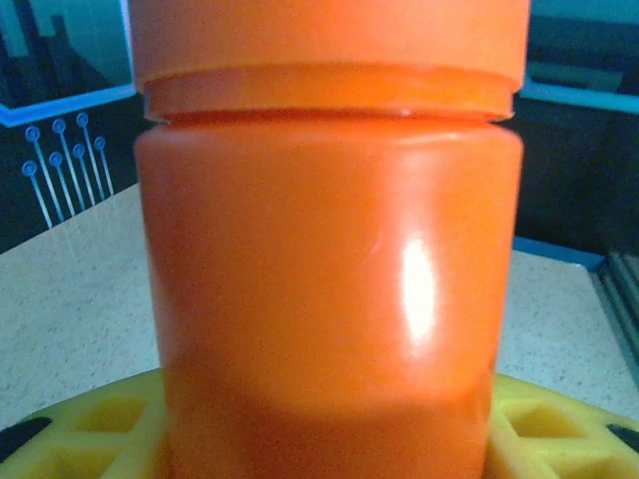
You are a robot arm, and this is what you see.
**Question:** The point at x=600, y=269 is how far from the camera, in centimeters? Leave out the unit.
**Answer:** 56.5

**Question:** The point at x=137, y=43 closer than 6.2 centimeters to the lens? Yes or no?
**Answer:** Yes

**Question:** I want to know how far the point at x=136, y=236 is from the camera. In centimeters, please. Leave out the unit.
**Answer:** 52.3

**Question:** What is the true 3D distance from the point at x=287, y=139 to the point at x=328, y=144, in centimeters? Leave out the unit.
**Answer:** 0.5

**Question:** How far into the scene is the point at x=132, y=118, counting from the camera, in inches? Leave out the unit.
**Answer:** 24.2

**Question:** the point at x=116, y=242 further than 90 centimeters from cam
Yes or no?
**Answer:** No

